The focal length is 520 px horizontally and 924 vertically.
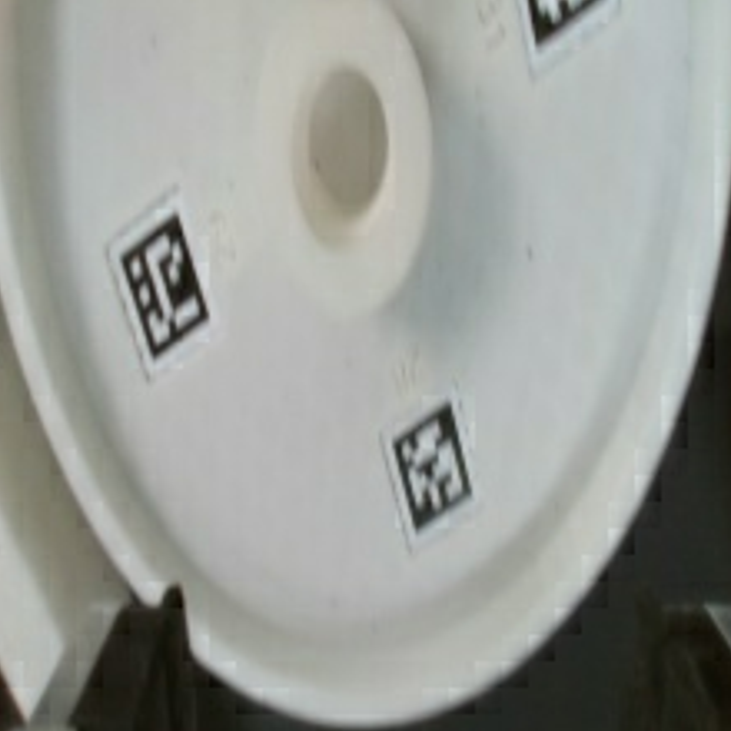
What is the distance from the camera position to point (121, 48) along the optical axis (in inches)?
6.01

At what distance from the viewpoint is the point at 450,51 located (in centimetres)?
14.6

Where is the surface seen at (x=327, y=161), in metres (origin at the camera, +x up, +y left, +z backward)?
(0.034, 0.011, -0.155)

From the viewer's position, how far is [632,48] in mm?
140

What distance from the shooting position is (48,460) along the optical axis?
16.6 cm

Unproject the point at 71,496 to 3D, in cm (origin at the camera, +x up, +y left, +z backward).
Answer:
(-2.4, 9.4, -17.0)

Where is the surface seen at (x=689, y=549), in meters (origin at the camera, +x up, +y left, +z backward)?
(-0.034, -0.108, -0.173)

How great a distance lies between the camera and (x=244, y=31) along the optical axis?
0.149 m

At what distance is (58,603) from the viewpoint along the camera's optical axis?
162 mm

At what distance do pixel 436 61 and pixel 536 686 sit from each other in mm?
125

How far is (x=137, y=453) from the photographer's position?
6.70 inches

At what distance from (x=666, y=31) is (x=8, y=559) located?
0.204 m

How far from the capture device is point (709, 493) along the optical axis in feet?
0.556

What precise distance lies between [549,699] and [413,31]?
0.135 m

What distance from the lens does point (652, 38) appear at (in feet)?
0.455
